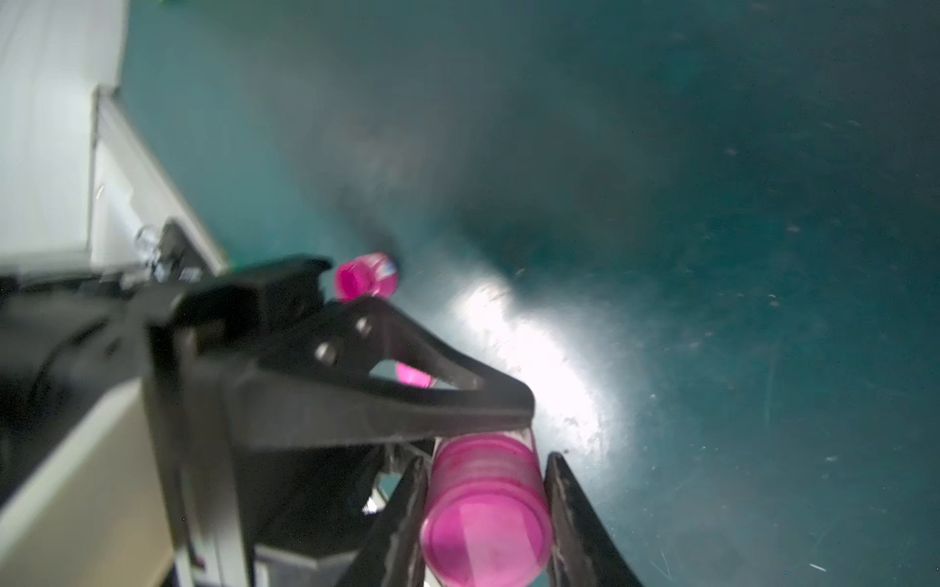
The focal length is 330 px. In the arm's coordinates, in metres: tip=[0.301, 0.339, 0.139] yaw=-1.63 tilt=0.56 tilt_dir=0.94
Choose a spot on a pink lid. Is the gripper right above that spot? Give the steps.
Pink lid: at (484, 524)
Where the gripper would land: (481, 474)
Error right in the picture: about 0.009 m
Error up in the picture: about 0.002 m
Picture right, in the arm's axes = (cos(yaw), sin(yaw)) = (cos(-1.63), sin(-1.63)) = (-0.059, -0.998)
Picture up, in the arm's axes = (-sin(yaw), cos(yaw)) = (0.998, -0.059)
Move = error right * picture right + error up * picture up = 0.009 * (-0.059, -0.998) + 0.002 * (0.998, -0.059) = (0.001, -0.009) m
New position = tip + move = (0.301, 0.339) + (0.001, -0.009) = (0.302, 0.330) m
Length of the move = sqrt(0.001^2 + (-0.009)^2) = 0.009 m
Lined up (within 0.02 m)? 0.009 < 0.02, so yes
